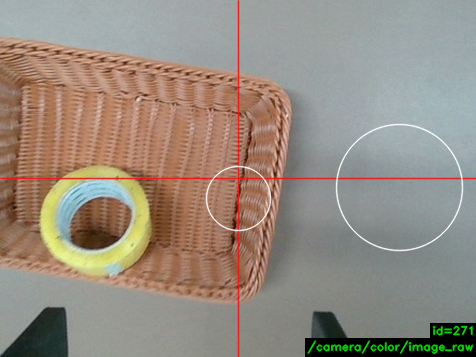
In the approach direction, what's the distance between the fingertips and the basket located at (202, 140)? About 13.4 inches, forward only.
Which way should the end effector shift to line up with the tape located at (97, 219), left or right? My answer: left.
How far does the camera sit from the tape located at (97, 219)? 20.2 inches, roughly.
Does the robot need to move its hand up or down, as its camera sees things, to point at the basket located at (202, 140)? Camera frame says up.
